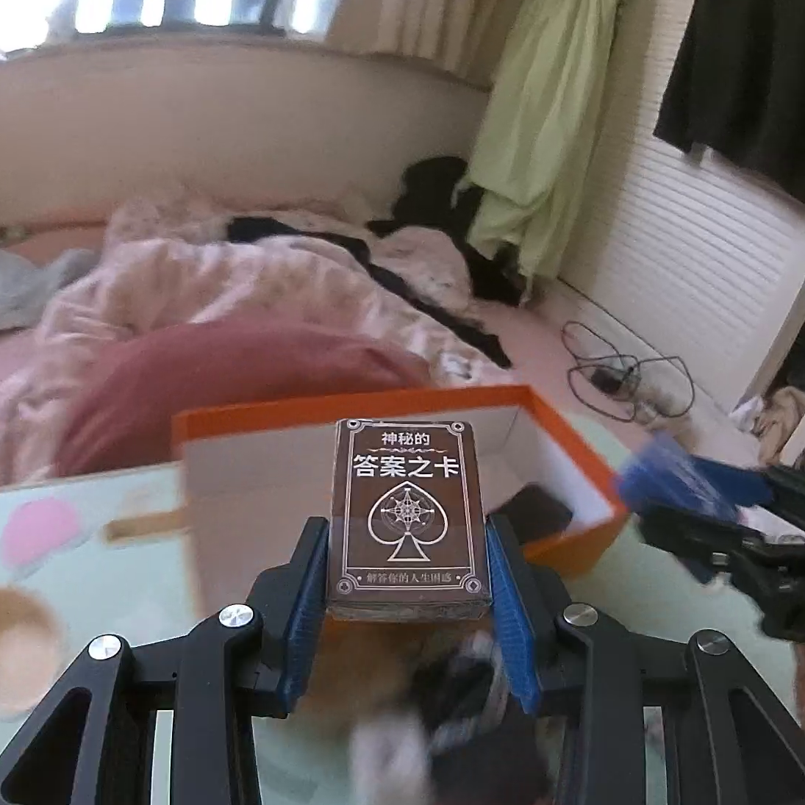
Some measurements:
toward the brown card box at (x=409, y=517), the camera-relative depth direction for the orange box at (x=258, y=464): closer
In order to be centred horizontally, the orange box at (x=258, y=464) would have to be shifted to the right.
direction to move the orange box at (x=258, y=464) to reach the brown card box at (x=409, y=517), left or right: right
